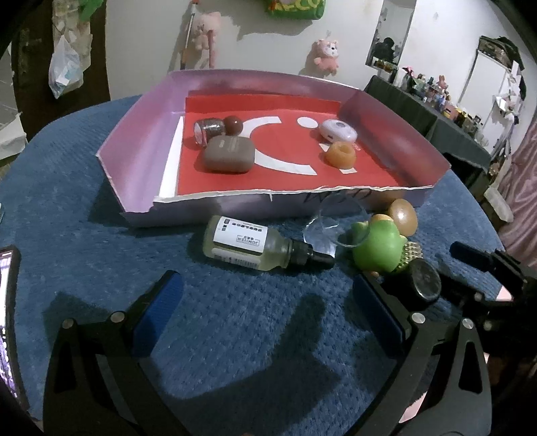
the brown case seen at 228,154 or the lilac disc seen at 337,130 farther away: the lilac disc
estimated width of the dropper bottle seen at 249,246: 1.1in
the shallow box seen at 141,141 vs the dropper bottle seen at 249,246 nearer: the dropper bottle
